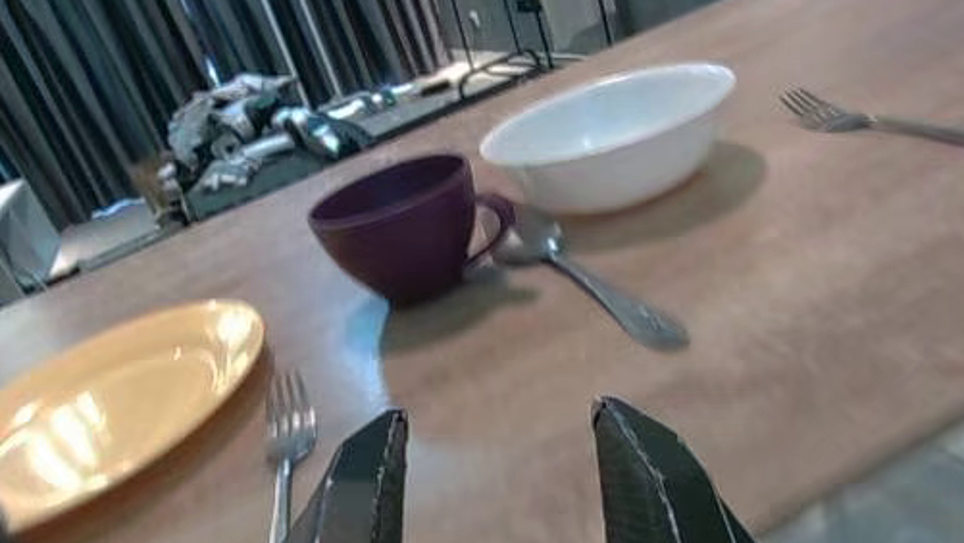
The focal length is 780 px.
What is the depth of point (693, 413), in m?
0.271
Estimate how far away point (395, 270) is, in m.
0.416
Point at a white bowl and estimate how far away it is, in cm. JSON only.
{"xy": [608, 160], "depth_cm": 42.6}
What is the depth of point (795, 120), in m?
0.487
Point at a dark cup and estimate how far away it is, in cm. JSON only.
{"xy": [395, 228], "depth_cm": 40.1}
